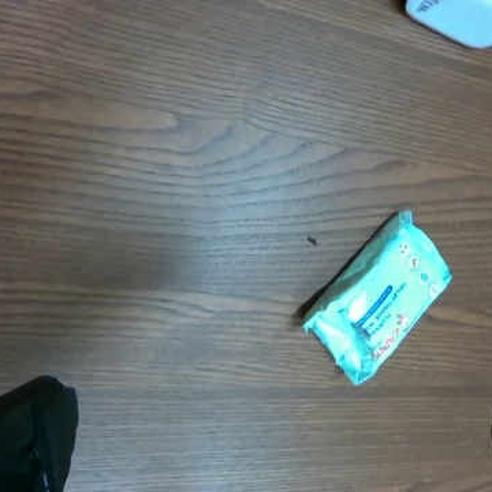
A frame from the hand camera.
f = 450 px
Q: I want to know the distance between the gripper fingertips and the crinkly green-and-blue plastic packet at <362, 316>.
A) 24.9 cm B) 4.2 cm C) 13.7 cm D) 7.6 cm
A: A) 24.9 cm
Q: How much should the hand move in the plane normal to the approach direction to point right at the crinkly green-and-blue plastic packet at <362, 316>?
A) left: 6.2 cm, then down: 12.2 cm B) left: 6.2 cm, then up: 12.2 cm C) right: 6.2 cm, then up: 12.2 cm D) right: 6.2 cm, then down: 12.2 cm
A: D) right: 6.2 cm, then down: 12.2 cm
